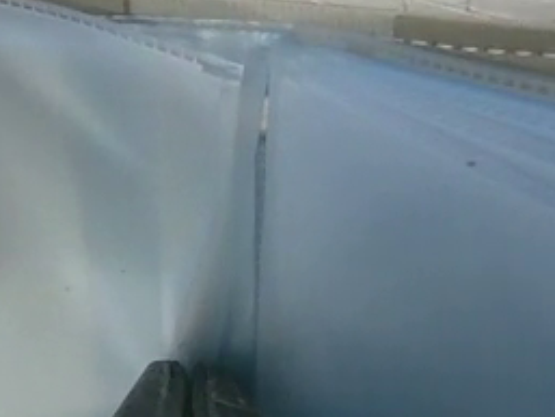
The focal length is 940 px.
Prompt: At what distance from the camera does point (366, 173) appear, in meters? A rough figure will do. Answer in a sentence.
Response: Seen from the camera, point (366, 173) lies at a depth of 0.12 meters.

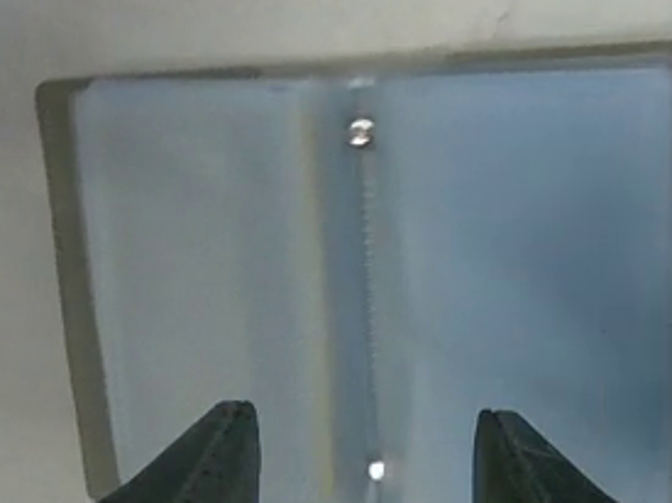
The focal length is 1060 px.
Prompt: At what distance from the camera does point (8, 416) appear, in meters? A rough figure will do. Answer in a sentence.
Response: Seen from the camera, point (8, 416) lies at a depth of 0.28 meters.

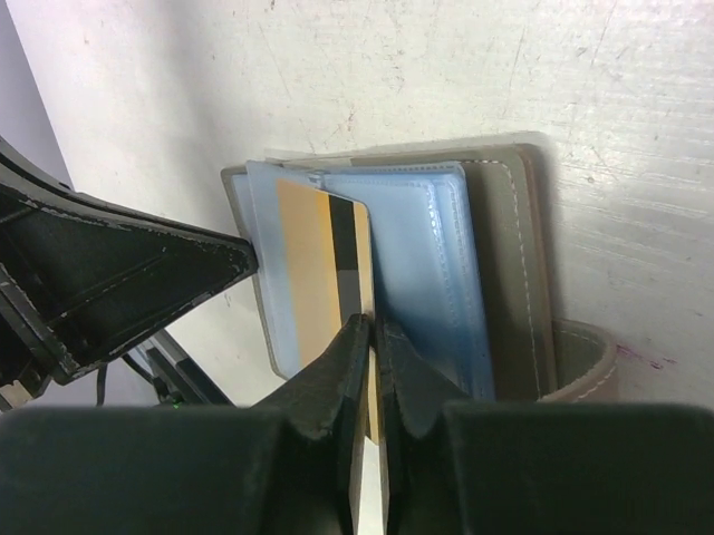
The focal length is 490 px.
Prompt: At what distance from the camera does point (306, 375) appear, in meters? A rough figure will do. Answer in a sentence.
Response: Seen from the camera, point (306, 375) lies at a depth of 0.10 meters.

